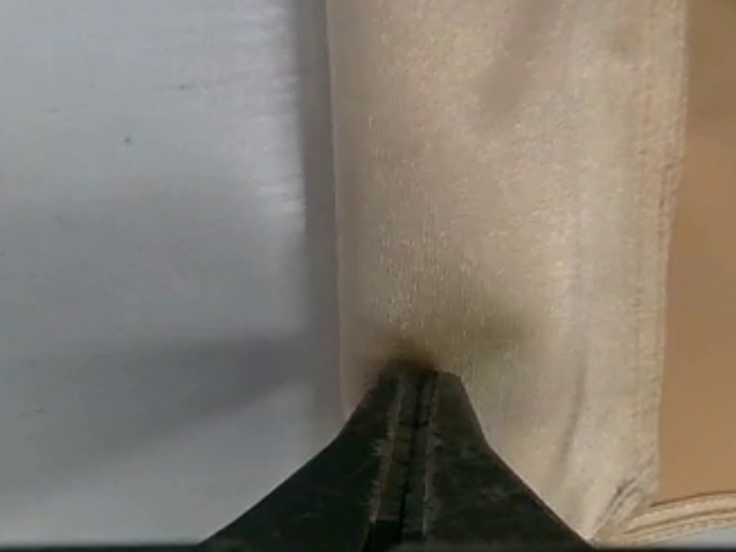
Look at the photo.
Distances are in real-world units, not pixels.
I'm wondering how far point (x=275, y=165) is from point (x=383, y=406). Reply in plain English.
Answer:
Somewhere around 4.6 centimetres.
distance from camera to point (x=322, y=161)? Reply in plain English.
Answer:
Estimated at 14.8 centimetres.
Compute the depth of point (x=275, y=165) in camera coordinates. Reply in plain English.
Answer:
About 14.5 centimetres.
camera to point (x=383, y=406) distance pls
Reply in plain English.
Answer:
It's about 12.2 centimetres away.
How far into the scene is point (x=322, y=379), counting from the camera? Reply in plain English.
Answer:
Somewhere near 16.3 centimetres.
